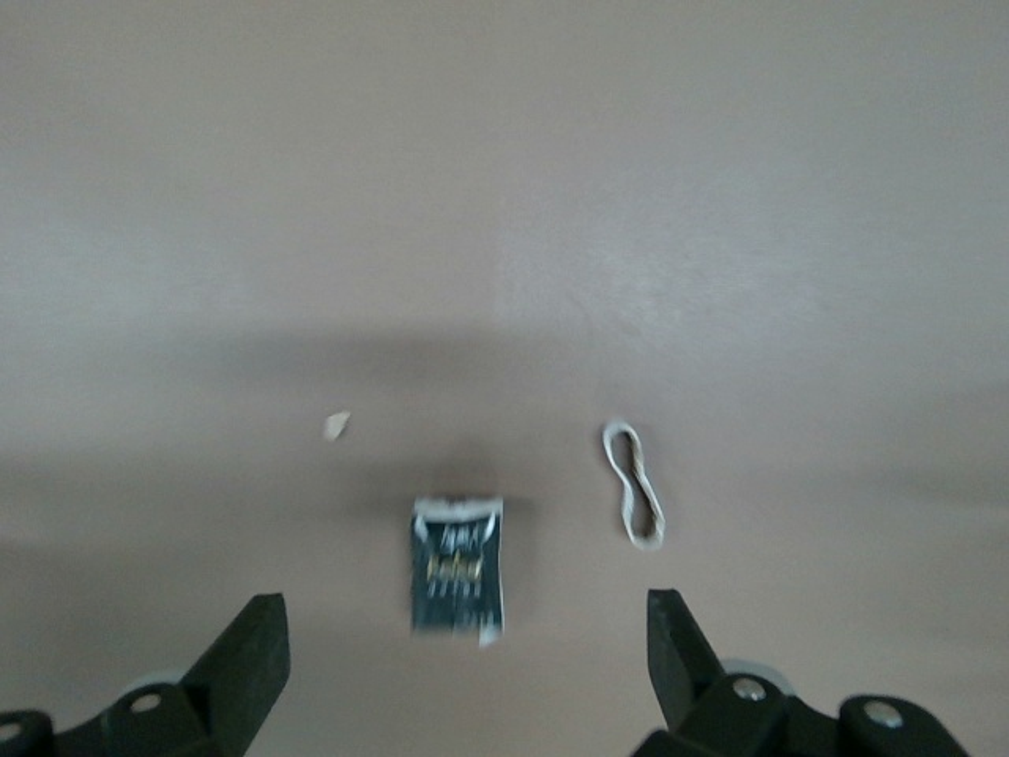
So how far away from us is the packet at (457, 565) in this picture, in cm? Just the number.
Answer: 35.1
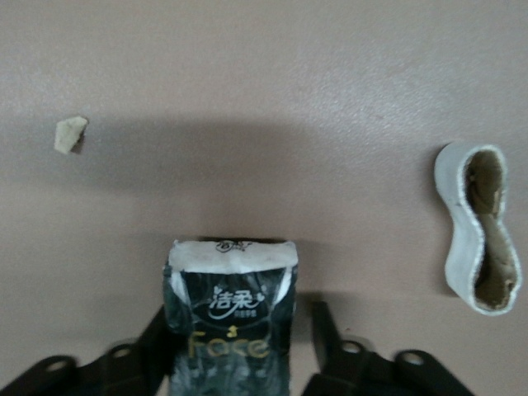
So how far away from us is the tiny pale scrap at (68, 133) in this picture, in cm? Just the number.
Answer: 13.9
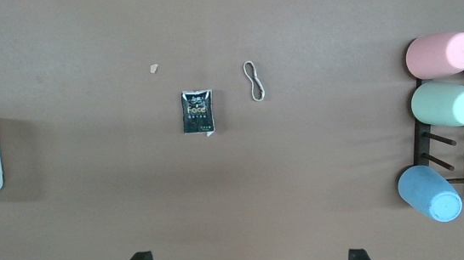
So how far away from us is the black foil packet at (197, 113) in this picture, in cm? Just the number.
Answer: 58.7
